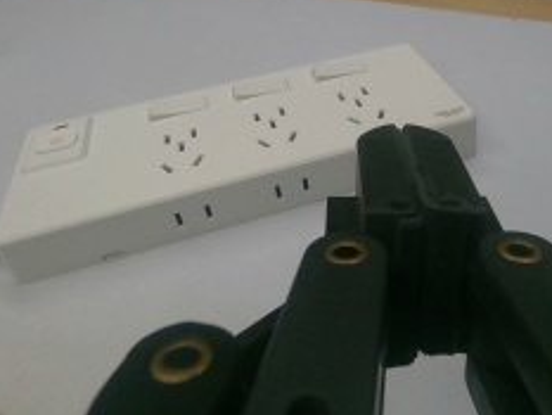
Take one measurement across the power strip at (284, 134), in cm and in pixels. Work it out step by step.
True span ≈ 21.2 cm
Edge pixels: (2, 213), (449, 88)
Span in pixels = sqrt((449 - 2)^2 + (213 - 88)^2) = 464 px
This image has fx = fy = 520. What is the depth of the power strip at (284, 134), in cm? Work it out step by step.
Depth = focal length * true span / span in pixels = 520 * 21.2 / 464 = 23.8 cm
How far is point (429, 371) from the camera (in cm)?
17.1
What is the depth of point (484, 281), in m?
0.07
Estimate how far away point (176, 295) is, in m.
0.20
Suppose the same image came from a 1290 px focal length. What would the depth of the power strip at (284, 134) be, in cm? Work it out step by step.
Depth = focal length * true span / span in pixels = 1290 * 21.2 / 464 = 58.9 cm
